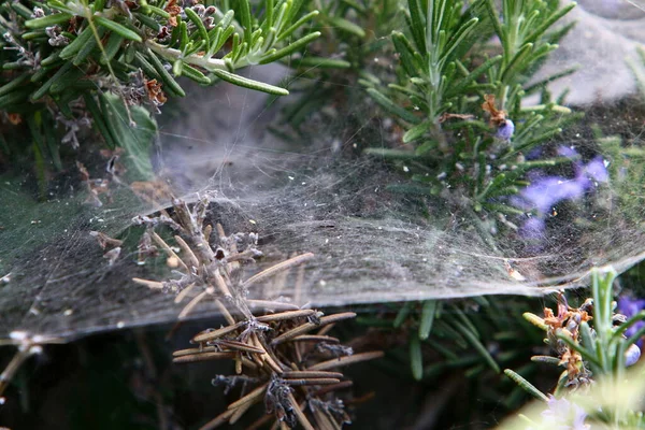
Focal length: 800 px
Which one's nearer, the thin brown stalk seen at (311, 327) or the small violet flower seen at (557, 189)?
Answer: The thin brown stalk.
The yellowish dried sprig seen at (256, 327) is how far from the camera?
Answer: 19.9 cm.
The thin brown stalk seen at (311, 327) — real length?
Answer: 2.3 cm.
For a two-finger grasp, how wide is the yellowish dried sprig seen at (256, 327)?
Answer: 4.5 cm.
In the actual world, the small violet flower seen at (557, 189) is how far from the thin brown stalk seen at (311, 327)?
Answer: 8.9 cm.
